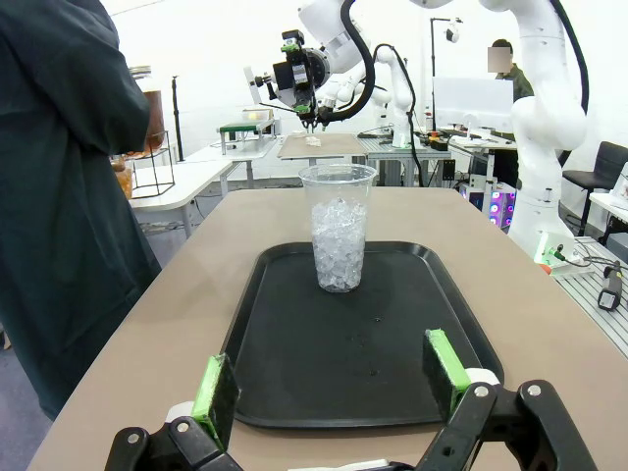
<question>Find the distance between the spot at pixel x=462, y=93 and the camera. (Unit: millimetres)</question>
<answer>2135 millimetres</answer>
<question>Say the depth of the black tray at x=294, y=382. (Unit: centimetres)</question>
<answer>30.8 centimetres</answer>
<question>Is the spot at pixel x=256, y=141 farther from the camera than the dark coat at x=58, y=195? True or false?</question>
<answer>True</answer>
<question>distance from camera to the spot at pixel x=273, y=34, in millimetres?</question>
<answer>3093 millimetres</answer>
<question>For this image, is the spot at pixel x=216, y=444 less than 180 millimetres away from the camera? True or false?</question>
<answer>True</answer>
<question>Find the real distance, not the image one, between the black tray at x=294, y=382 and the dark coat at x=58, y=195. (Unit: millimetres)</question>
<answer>369 millimetres</answer>
